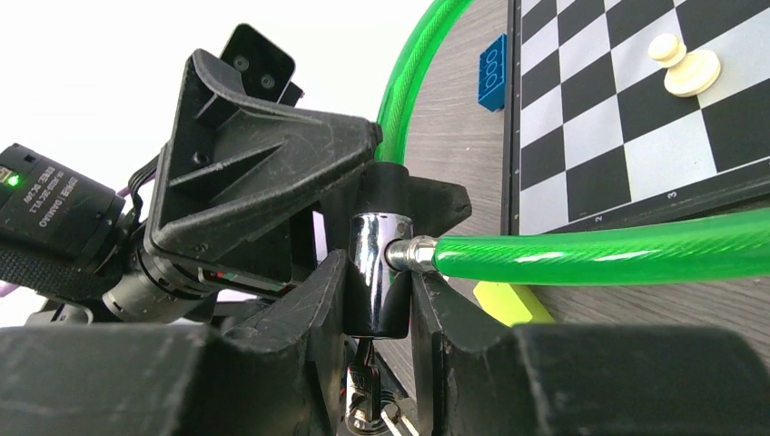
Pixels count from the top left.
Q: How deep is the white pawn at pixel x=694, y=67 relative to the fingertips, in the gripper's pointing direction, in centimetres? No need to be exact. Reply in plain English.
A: For the fingertips to be even with the white pawn at pixel x=694, y=67, the arm must advance 8 cm.
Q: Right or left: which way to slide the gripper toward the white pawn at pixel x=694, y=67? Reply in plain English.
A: Measured against the claw, the white pawn at pixel x=694, y=67 lies right.
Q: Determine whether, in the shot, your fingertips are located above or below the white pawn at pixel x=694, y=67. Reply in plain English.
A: The fingertips appear below the white pawn at pixel x=694, y=67 in the shot.
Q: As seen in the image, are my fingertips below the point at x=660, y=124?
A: Yes.
